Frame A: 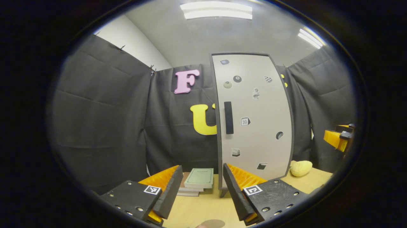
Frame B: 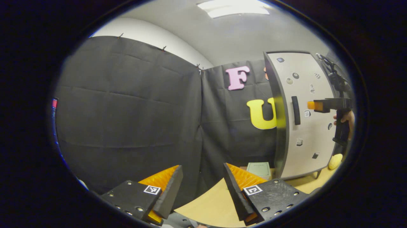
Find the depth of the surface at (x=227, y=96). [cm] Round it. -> The estimated depth of the surface at (x=227, y=96) from the camera is 109 centimeters.
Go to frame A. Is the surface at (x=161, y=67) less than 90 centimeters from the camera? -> no
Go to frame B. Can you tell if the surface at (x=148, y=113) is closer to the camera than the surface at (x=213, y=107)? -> yes
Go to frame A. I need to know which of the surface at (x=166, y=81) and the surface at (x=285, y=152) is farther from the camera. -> Of the surface at (x=166, y=81) and the surface at (x=285, y=152), the one with the larger depth is the surface at (x=166, y=81).
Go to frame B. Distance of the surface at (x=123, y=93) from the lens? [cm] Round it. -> From where the picture was taken, the surface at (x=123, y=93) is about 51 centimeters away.
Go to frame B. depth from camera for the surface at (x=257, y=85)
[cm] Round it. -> By my estimate, the surface at (x=257, y=85) is 95 centimeters from the camera.
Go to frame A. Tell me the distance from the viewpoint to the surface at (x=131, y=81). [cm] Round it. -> The surface at (x=131, y=81) sits 84 centimeters from the camera.
